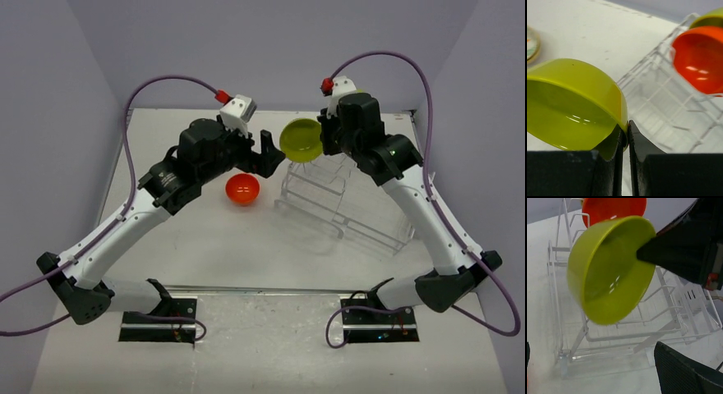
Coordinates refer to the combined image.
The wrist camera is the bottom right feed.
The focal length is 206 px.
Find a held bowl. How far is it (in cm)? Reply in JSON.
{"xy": [608, 272], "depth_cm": 26.6}
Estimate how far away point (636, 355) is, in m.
0.559
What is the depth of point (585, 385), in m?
0.489
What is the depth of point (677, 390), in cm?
10.7
